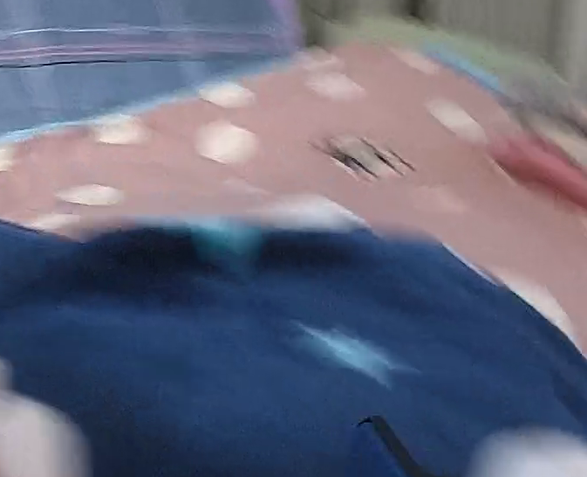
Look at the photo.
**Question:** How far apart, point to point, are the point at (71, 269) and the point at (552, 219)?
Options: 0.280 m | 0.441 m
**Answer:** 0.441 m

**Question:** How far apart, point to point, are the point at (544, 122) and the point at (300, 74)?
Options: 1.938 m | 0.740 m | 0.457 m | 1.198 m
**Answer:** 0.457 m

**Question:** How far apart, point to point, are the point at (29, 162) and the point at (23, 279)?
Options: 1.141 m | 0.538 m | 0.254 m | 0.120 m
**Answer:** 0.538 m

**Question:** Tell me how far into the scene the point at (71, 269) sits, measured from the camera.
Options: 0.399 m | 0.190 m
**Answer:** 0.190 m

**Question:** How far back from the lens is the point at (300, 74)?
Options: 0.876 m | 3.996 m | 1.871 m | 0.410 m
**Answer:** 0.876 m

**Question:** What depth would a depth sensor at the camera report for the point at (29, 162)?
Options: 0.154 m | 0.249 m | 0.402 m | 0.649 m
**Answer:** 0.649 m

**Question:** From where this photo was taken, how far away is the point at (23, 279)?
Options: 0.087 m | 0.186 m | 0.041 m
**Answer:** 0.186 m

